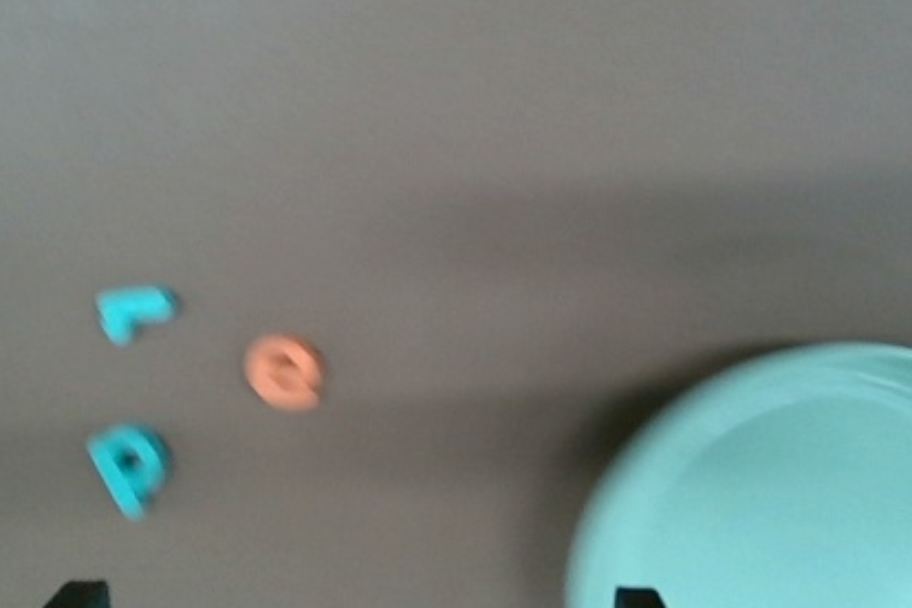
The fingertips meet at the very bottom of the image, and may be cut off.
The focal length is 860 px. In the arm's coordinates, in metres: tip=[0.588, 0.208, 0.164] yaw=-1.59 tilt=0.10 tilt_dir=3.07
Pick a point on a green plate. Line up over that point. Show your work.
Green plate: at (840, 536)
Spot straight below the gripper: (395, 360)
Error right in the image ~ 0.176 m
Error up in the image ~ -0.074 m
Image right, in the arm's axes = (cos(yaw), sin(yaw)) = (cos(-1.59), sin(-1.59)) = (-0.019, -1.000)
Image up, in the arm's axes = (-sin(yaw), cos(yaw)) = (1.000, -0.019)
Move = error right * image right + error up * image up = 0.176 * (-0.019, -1.000) + (-0.074) * (1.000, -0.019) = (-0.077, -0.175) m
Goal = tip + move = (0.588, 0.208) + (-0.077, -0.175) = (0.511, 0.033) m
Length of the move = sqrt((-0.077)**2 + (-0.175)**2) = 0.191 m
Already lined up (within 0.02 m)? 0.191 >= 0.02, so no
